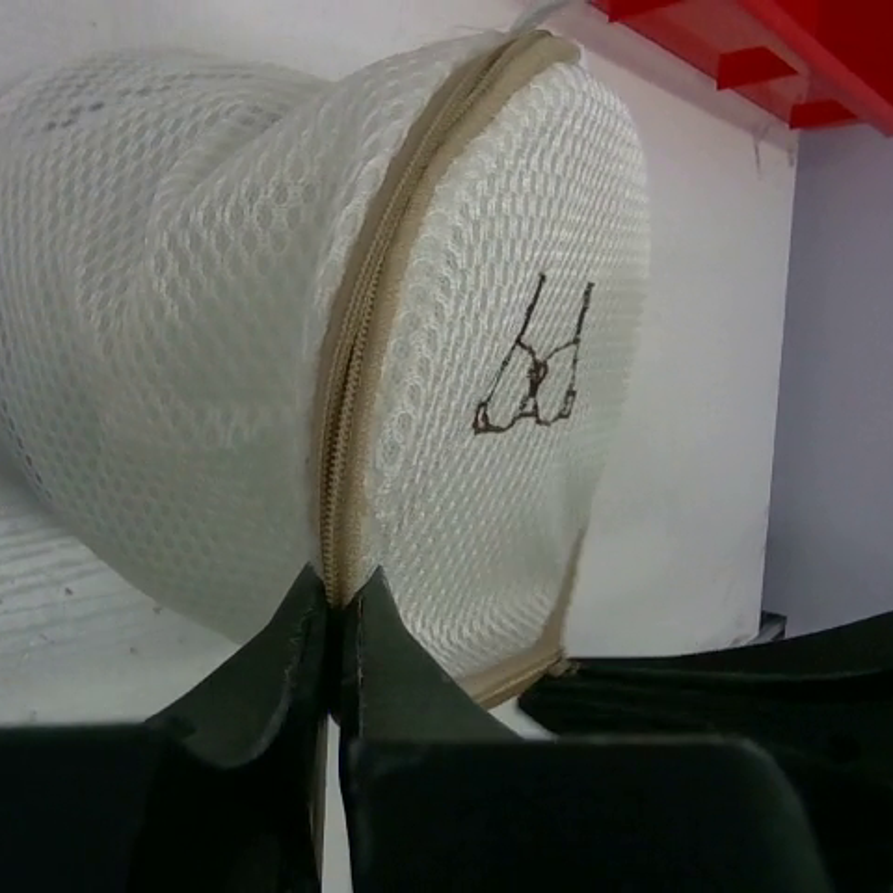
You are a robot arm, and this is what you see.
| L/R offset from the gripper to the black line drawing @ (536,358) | right 4 cm |
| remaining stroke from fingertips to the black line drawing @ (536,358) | 5 cm |
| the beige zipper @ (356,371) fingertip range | 4 cm |
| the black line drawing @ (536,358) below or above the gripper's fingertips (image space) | above |
